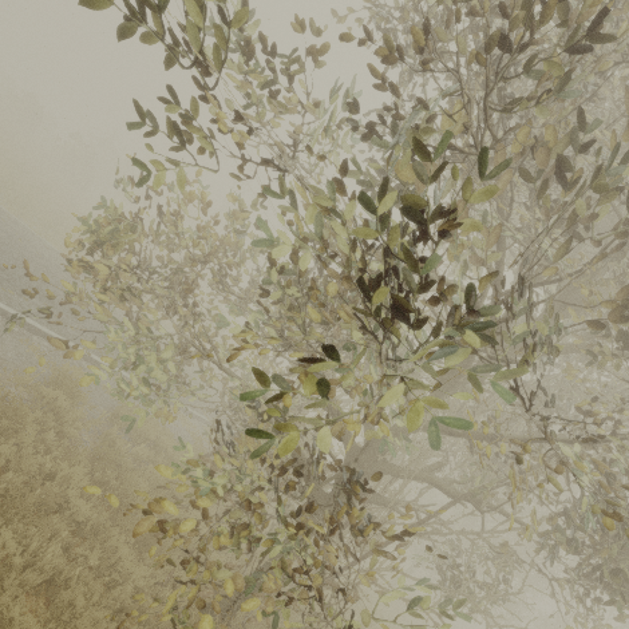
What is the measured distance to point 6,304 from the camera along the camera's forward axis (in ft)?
32.3

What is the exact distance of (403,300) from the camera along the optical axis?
254 centimetres

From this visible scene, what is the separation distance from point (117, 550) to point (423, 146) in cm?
689

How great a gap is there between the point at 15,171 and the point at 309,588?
76.9ft

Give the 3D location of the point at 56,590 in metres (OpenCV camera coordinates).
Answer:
(-2.92, 3.18, 4.87)

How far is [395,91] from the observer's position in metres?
3.26

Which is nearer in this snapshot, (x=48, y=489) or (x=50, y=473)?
(x=48, y=489)

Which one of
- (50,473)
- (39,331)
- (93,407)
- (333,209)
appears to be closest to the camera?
(333,209)

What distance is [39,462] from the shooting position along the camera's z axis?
666 centimetres

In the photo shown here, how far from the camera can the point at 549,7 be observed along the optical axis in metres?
2.62

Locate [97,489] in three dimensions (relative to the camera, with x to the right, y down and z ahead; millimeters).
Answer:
(-1685, 1385, 3397)

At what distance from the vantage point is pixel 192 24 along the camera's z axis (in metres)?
2.73

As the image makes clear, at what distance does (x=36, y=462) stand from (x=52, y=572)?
1965mm

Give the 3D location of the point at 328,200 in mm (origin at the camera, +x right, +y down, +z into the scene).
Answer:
(120, -795, 3161)

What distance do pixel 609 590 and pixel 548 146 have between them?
6.36 meters

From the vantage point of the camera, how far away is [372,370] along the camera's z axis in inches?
134

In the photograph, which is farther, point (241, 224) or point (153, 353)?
point (241, 224)

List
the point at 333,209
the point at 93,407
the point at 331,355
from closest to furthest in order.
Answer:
the point at 331,355 → the point at 333,209 → the point at 93,407

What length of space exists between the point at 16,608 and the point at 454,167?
529 cm

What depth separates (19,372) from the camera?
8447 mm

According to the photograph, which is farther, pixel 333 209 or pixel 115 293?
pixel 115 293

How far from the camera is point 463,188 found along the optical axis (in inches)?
91.6
